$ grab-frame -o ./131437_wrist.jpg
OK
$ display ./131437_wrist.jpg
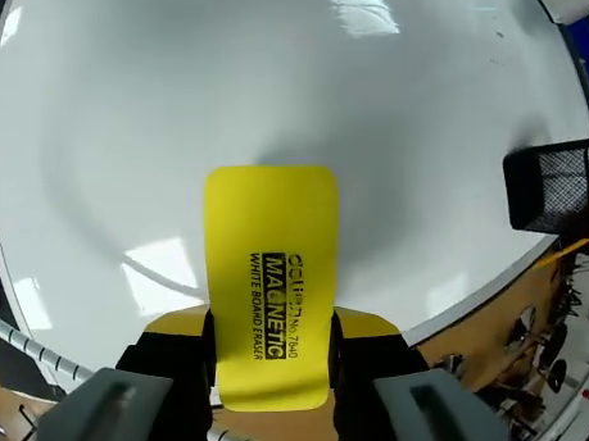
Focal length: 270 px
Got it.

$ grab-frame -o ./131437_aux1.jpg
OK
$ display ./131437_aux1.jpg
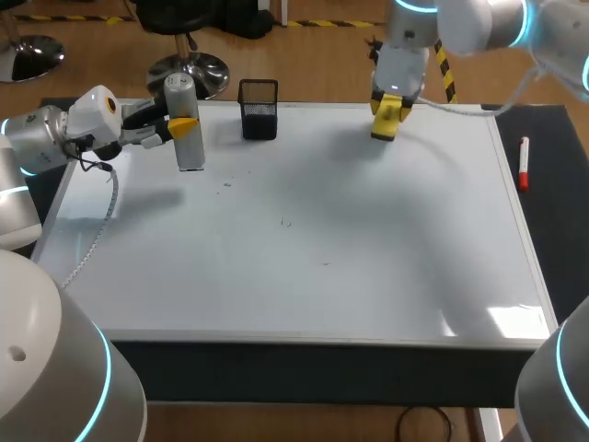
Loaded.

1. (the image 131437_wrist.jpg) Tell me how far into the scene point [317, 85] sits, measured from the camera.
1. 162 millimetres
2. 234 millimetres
1
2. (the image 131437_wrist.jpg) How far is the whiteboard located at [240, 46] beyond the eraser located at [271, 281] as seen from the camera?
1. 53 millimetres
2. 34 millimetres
1
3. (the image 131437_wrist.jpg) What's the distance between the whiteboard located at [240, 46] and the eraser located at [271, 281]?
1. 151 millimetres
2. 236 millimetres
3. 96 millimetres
1
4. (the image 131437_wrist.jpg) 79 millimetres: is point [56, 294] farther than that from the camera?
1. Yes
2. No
1
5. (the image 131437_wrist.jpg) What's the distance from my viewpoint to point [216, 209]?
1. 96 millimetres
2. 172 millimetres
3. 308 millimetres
1
